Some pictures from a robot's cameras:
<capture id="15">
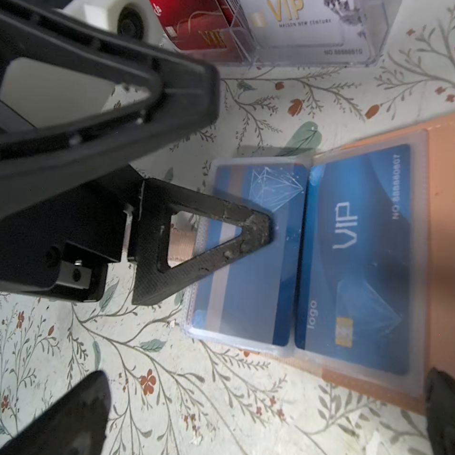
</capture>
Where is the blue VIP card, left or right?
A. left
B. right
B. right
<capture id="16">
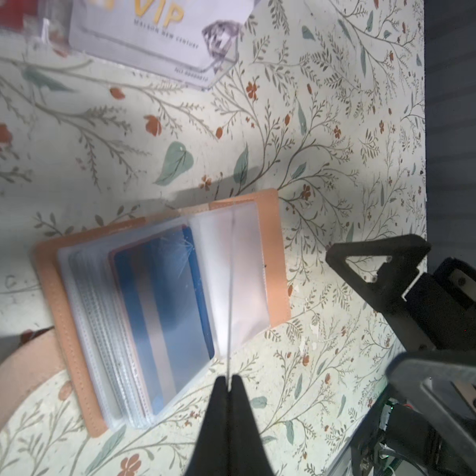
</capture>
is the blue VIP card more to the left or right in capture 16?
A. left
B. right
A. left
